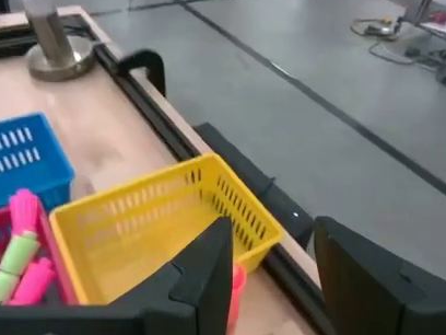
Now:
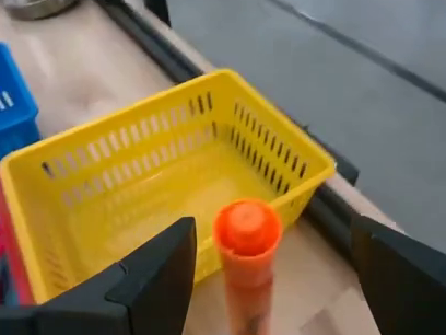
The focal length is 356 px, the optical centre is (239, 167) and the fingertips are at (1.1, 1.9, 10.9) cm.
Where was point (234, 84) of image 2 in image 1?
[218, 164]
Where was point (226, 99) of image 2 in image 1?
[212, 174]
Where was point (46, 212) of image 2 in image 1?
[75, 251]
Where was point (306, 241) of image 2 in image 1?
[263, 283]
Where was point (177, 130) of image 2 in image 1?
[174, 195]
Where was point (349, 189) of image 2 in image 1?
[297, 249]
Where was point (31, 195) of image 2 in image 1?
[70, 239]
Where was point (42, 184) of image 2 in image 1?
[77, 231]
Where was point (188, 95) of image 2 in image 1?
[184, 171]
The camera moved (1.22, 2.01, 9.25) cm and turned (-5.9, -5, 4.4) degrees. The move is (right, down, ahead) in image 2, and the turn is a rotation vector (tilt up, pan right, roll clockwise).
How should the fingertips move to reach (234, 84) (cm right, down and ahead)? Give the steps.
In image 1: (218, 164)
Lens distortion: small
Without the rotation = (218, 164) rotated by (5.9, 5, -4.4) degrees = (247, 128)
Shift in y = 128 - 84 = 44 px
Pixels from centre = 128 - 167 = -39 px
Depth = (focal length * move down - pixels from centre * move ahead) / shift = (356 * 2.01 - (-39) * 9.25) / 44 = (715.56 - (-360.75)) / 44 = 1076.31 / 44 = 24.5 cm
Right of the camera = (x - centre x) * depth / focal length = (234 - 239) * 24.5 / 356 = -0.3 cm
Down from the camera = (y - centre y) * depth / focal length = (84 - 167) * 24.5 / 356 = -5.7 cm
From the fingertips = (right, down, depth) - fingertips = (-0.3, -5.7, 24.5) - (1.1, 1.9, 10.9) = (-1.4, -7.6, 13.6) cm
Is that point where the fingertips would close? no
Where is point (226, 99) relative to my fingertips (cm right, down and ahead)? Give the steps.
In image 1: (212, 174)
Lens distortion: small
Without the rotation = (212, 174) rotated by (5.9, 5, -4.4) degrees = (242, 138)
Shift in y = 138 - 99 = 39 px
Pixels from centre = 138 - 167 = -29 px
Depth = (focal length * move down - pixels from centre * move ahead) / shift = (356 * 2.01 - (-29) * 9.25) / 39 = (715.56 - (-268.25)) / 39 = 983.81 / 39 = 25.2 cm
Right of the camera = (x - centre x) * depth / focal length = (226 - 239) * 25.2 / 356 = -0.9 cm
Down from the camera = (y - centre y) * depth / focal length = (99 - 167) * 25.2 / 356 = -4.8 cm
From the fingertips = (right, down, depth) - fingertips = (-0.9, -4.8, 25.2) - (1.1, 1.9, 10.9) = (-2.0, -6.7, 14.3) cm
Is that point where the fingertips would close? no
